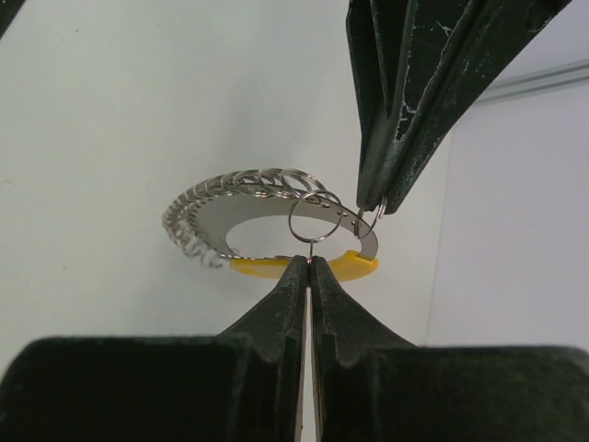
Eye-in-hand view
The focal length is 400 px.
Q: In this photo, does the spot at (29, 152) lie less than 60 centimetres from the point the shot was taken from? True or false?
A: true
Q: In this picture, how far from the camera is the spot at (206, 312)?
A: 36.0 centimetres
Q: Given 7 centimetres, is the spot at (397, 35) nearer the camera than that? True or false?
A: false
Q: Let me know the depth of the spot at (548, 223).
A: 64.7 centimetres
Q: Depth of the spot at (112, 209) from the viewer?
A: 30.2 centimetres
Q: How far off is the spot at (464, 292) from whoever took this picture?
A: 69.2 centimetres
Q: Report the depth value at the spot at (399, 232).
A: 64.2 centimetres
Q: Checking: how far is the spot at (464, 292) from the spot at (206, 312)?
A: 50.9 centimetres
